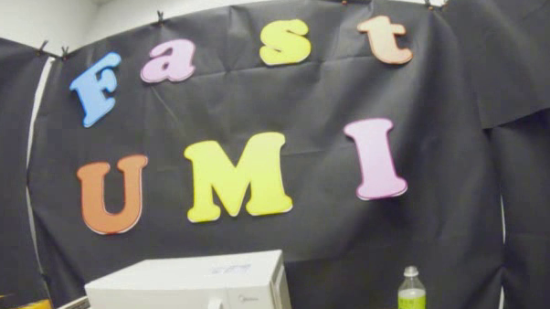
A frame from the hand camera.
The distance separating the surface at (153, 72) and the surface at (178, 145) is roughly 400 mm.
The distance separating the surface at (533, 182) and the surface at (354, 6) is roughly 1046 mm.
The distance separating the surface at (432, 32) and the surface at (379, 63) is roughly 326 mm.
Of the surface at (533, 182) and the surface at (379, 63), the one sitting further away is the surface at (379, 63).
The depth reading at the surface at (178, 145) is 1008 mm.
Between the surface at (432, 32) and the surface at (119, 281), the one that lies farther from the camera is the surface at (432, 32).
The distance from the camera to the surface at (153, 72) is 1098 mm.
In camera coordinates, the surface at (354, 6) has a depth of 1108 mm.
